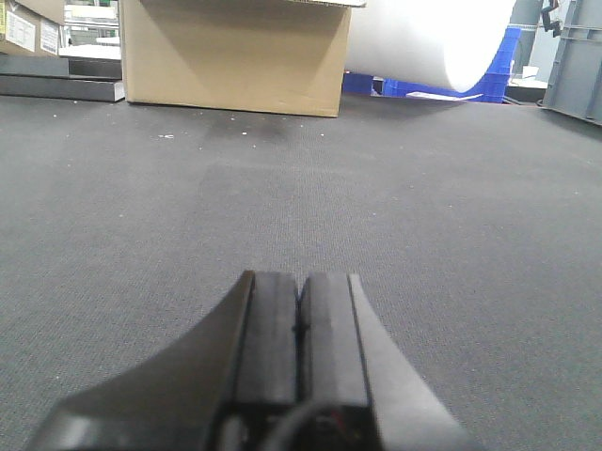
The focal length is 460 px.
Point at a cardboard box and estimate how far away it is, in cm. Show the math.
Location: (258, 55)
Opposite edges: (123, 58), (344, 58)
Apparent size = 344 − 123 = 221 px
True size ≈ 43.2 cm
Depth = focal length × true size / apparent size = 460 × 43.2 / 221 = 89.9 cm
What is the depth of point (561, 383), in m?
0.296
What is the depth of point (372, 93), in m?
1.338
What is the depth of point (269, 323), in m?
0.092
